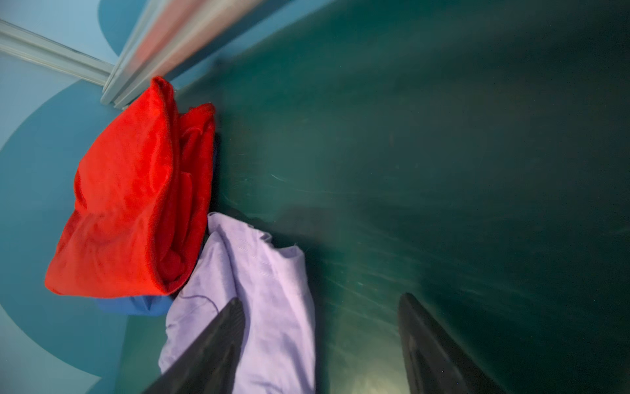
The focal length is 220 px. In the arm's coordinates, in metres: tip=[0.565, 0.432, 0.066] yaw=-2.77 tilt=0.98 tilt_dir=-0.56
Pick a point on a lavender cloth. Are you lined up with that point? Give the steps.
Lavender cloth: pixel (257, 273)
Where the gripper would land, going straight down: (360, 294)
Error right in the picture ≈ -0.085 m
Error up in the picture ≈ 0.006 m
Picture right, in the arm's axes = (cos(yaw), sin(yaw)) = (cos(-2.77), sin(-2.77)) = (-0.932, -0.363)
Picture up, in the arm's axes = (-sin(yaw), cos(yaw)) = (0.363, -0.932)
Move = error right × picture right + error up × picture up = -0.085 × (-0.932, -0.363) + 0.006 × (0.363, -0.932) = (0.081, 0.025) m
New position = tip + move = (0.565, 0.432) + (0.081, 0.025) = (0.646, 0.457) m
Length of the move = √(0.081² + 0.025²) = 0.085 m
Lined up (within 0.02 m)? 0.085 ≥ 0.02, so no
